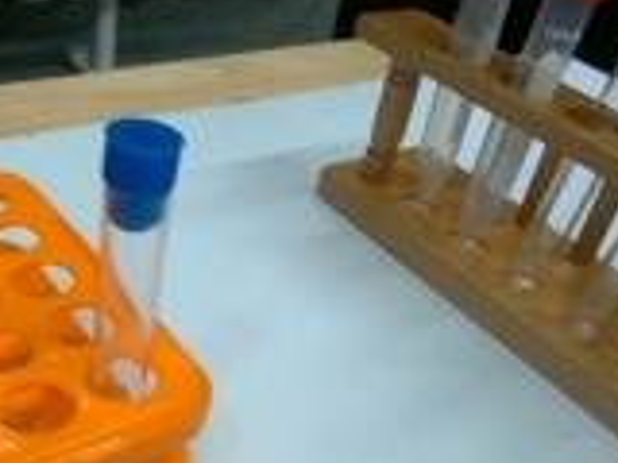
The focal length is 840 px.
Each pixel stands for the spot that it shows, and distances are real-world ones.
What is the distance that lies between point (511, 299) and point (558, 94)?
0.076 m

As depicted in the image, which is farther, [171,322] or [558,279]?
[558,279]

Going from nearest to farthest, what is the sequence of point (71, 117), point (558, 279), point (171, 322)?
point (171, 322) → point (558, 279) → point (71, 117)

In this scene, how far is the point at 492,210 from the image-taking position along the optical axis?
34.3cm

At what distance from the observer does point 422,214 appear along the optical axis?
36.8cm

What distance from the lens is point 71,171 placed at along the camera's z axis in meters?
0.372

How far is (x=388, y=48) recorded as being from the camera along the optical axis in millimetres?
342

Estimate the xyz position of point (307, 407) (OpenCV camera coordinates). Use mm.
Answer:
(-1, 58, 276)

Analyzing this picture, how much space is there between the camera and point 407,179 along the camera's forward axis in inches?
15.45

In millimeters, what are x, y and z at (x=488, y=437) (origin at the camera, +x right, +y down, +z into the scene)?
(59, 69, 281)

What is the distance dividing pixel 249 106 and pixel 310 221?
0.115 metres

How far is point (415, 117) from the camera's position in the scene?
49.0cm

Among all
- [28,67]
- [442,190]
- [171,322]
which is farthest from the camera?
[28,67]

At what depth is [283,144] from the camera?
1.423 ft

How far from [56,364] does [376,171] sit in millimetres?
209

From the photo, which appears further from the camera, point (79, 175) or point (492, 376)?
point (79, 175)

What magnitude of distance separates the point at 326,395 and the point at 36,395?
0.115 m

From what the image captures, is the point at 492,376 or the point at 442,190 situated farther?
the point at 442,190

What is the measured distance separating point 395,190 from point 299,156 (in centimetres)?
6.5

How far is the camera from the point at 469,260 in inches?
13.59

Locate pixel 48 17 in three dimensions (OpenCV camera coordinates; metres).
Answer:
(-0.675, -0.551, 2.153)

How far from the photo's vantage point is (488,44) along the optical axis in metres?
0.322

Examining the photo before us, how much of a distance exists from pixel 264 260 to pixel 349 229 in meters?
0.050
